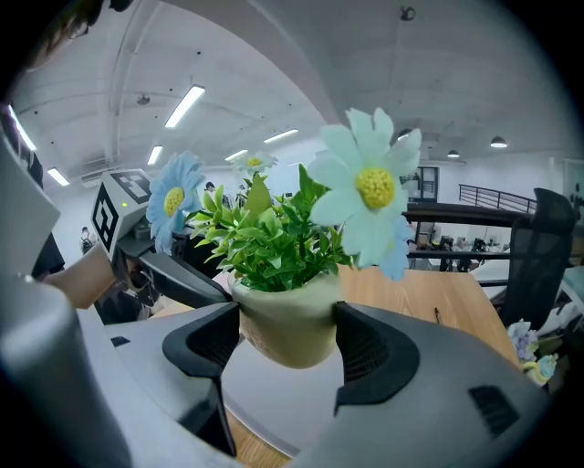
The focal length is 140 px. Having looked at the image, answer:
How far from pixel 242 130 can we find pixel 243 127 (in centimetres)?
18.8

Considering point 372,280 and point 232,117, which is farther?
point 232,117

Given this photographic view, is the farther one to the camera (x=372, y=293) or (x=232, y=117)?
(x=232, y=117)

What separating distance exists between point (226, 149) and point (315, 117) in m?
4.065

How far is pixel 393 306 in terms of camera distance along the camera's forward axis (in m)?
0.345

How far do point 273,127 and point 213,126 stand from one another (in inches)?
84.15

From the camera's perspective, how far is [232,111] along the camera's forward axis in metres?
2.986

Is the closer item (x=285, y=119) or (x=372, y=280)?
(x=372, y=280)

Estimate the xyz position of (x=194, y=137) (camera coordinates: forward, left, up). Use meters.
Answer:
(3.764, 3.371, 3.510)

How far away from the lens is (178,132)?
10.107 feet

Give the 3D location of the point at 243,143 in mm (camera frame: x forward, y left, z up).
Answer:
(5176, 1987, 4005)

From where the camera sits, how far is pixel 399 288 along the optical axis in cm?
40.5

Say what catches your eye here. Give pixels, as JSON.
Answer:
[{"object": "tray", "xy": [275, 394]}]

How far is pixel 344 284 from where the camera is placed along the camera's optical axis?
0.491 metres

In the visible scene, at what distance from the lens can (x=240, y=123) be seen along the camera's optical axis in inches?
150.76

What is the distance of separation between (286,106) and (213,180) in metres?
4.344

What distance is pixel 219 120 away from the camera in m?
3.267

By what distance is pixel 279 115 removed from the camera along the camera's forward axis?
3787 millimetres
